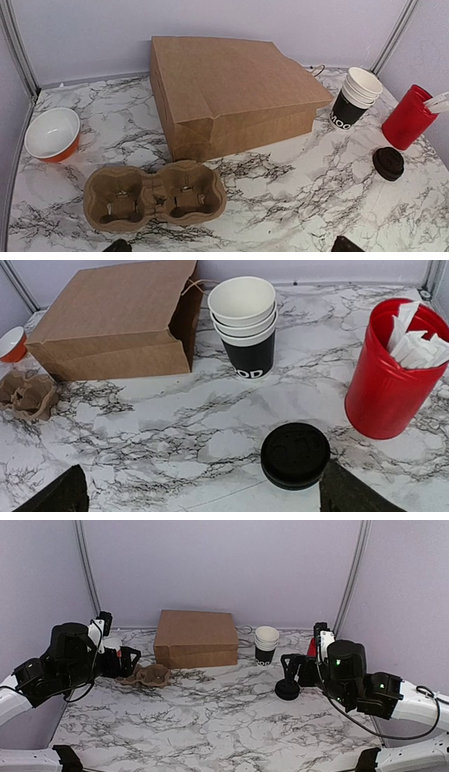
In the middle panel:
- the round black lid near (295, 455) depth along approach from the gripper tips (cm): 14.3
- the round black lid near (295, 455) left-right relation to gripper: right
